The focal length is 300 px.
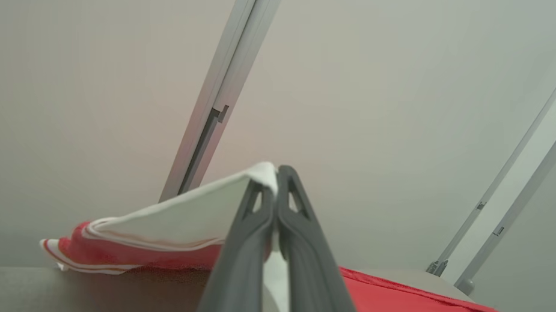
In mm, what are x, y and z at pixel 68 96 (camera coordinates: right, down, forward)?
(-306, -87, 425)

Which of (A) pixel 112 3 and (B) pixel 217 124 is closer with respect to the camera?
(A) pixel 112 3

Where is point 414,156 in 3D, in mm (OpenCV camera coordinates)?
(378, 1, 808)

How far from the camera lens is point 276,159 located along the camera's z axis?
63.2cm

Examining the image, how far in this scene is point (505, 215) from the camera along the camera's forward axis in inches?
39.57

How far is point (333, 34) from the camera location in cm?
55.8

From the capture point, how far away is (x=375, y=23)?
58.2 centimetres

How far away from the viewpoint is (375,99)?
2.188 feet

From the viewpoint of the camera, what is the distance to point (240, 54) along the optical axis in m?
0.508

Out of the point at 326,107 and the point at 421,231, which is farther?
the point at 421,231

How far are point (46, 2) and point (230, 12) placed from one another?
0.804 ft

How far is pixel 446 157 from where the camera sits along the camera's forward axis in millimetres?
870

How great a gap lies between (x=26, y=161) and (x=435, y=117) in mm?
874

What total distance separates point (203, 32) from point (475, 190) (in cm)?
104.5

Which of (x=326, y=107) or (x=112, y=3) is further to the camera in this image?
(x=326, y=107)

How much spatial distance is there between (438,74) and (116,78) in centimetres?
69.5

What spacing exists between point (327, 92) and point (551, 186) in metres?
0.882

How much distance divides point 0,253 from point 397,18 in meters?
0.847

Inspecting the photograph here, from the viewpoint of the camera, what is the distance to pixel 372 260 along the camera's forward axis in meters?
0.953

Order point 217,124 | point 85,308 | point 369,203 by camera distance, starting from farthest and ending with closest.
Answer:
point 369,203, point 217,124, point 85,308

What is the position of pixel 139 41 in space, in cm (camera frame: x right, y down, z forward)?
(-20.4, -17.0, 43.2)

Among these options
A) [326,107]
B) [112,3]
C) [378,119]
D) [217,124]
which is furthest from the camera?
[378,119]

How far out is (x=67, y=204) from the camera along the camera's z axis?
0.493m
